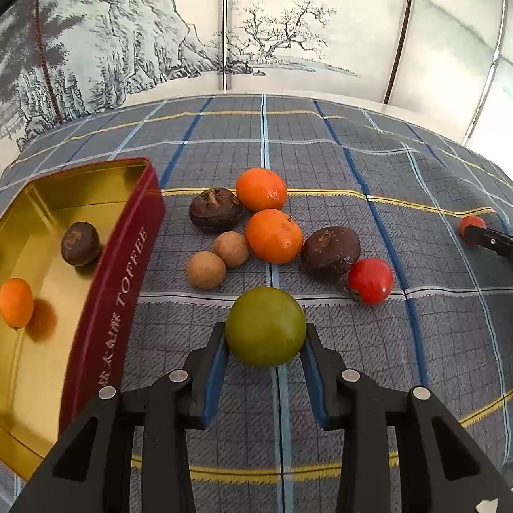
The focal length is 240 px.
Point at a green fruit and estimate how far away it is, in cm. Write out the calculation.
Pixel: (265, 326)
Edge pixels: (225, 326), (306, 326)
Span in pixels = 306 - 225 = 81 px
Physical span ~ 3.3 cm
Distance = focal length * physical span / span in pixels = 240 * 3.3 / 81 = 9.8 cm
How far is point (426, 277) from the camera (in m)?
0.17
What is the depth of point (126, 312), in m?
0.13
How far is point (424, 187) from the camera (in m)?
0.26
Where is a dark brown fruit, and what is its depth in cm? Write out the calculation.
Pixel: (215, 209)
Edge pixels: (195, 225), (237, 197)
Span in pixels = sqrt((237 - 195)**2 + (225 - 197)**2) = 50 px
Physical span ~ 3.8 cm
Distance = focal length * physical span / span in pixels = 240 * 3.8 / 50 = 18.2 cm
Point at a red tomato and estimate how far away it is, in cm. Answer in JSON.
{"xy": [371, 278], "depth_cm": 14.2}
